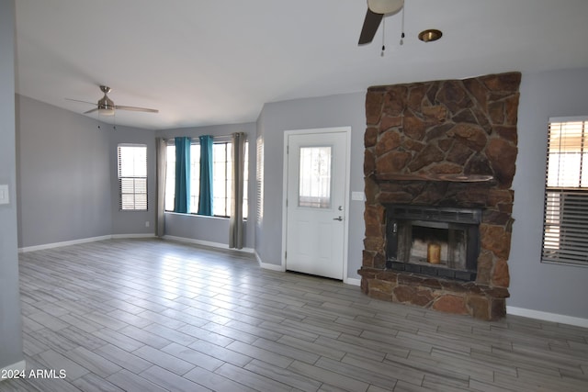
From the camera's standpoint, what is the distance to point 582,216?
3236 millimetres

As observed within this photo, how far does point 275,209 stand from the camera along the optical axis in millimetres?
4965

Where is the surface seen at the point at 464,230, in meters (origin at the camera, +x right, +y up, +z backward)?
(2.04, -0.42, -3.68)

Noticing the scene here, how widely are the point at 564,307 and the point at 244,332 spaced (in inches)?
135

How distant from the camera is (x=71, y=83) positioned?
14.8 feet

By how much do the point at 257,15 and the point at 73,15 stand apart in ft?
5.37

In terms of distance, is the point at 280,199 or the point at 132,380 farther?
the point at 280,199

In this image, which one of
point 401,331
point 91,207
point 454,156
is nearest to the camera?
point 401,331

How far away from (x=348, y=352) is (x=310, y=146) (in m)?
2.87

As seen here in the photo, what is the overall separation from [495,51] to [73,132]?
7384mm

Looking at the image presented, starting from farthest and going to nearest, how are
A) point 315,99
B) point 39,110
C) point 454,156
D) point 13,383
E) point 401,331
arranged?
point 39,110 > point 315,99 > point 454,156 > point 401,331 > point 13,383

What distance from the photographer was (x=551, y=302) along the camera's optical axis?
3.36 meters

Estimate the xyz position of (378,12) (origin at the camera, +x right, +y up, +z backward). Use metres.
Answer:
(0.45, 0.98, -1.64)

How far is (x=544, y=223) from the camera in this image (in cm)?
338

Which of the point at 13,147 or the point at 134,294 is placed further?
the point at 134,294

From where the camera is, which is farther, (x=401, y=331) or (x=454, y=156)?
(x=454, y=156)

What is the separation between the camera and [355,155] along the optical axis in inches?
168

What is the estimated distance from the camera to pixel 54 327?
302 centimetres

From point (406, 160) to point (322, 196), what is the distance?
1.29 m

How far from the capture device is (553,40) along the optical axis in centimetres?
271

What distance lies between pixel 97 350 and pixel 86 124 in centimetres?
567

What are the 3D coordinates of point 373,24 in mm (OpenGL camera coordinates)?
(496, 1072, -1914)

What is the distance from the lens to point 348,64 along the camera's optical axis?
3348 millimetres
